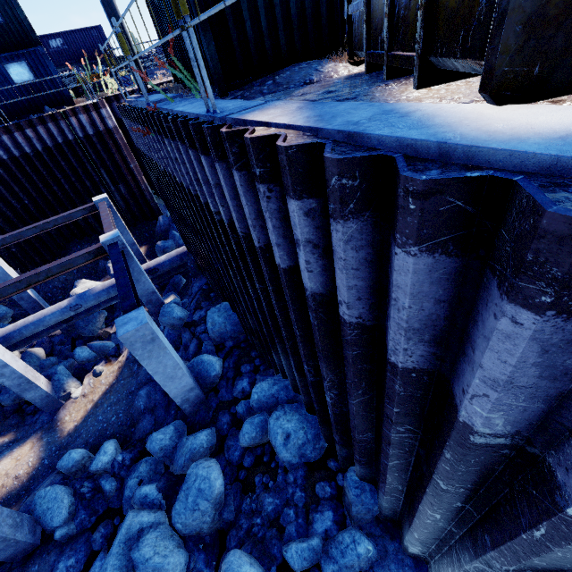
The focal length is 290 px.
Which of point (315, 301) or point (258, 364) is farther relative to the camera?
point (258, 364)

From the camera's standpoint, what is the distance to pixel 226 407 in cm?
736

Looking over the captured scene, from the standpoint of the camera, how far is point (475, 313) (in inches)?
51.7

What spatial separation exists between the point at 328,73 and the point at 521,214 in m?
4.10

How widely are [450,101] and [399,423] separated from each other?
8.00 feet

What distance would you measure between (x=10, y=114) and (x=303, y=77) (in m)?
19.3

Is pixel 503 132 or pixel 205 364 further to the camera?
pixel 205 364

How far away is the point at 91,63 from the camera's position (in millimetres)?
28828

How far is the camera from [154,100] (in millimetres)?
6113

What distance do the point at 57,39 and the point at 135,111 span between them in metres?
34.1

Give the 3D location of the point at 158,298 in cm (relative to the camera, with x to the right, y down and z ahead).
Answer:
(-492, 47, 1105)

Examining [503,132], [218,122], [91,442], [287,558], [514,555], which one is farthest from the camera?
[91,442]

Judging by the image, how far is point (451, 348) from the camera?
1582 mm

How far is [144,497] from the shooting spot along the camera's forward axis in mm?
6547

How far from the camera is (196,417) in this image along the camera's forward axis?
25.5ft

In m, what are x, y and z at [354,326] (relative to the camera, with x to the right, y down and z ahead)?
(0.53, 0.32, 2.22)

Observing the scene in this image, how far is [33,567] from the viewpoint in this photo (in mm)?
6594

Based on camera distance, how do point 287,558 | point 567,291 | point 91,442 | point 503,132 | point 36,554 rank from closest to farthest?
point 567,291 → point 503,132 → point 287,558 → point 36,554 → point 91,442

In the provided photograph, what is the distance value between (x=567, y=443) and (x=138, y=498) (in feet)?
26.8

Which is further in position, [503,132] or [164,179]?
[164,179]

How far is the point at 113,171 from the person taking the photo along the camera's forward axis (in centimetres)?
1633

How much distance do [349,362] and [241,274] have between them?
9.83 feet

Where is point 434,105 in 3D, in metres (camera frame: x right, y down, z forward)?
(0.92, -1.12, 1.78)
